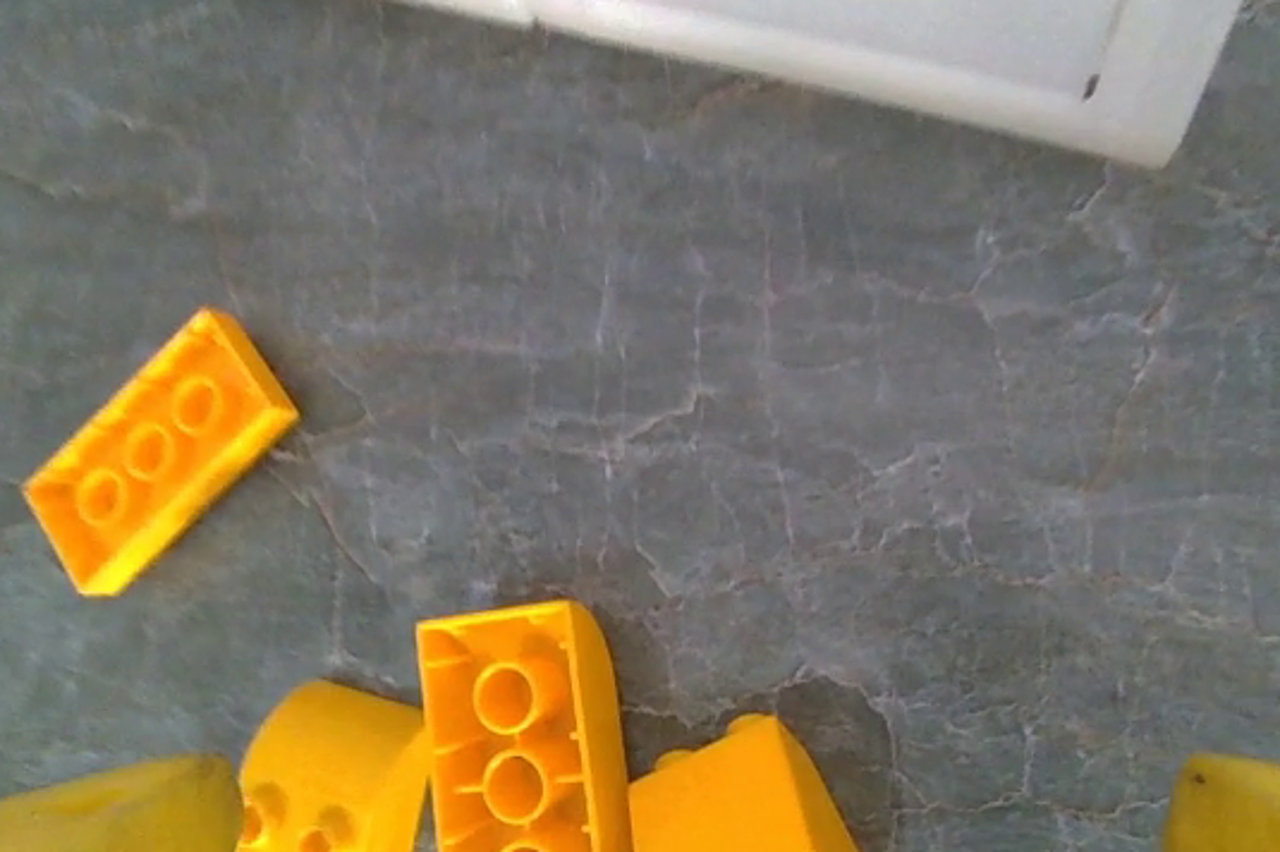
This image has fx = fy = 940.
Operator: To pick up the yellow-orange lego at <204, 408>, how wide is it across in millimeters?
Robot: 34 millimetres
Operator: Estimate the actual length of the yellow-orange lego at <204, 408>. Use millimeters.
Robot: 66 millimetres
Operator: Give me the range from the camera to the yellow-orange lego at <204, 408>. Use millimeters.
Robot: 210 millimetres
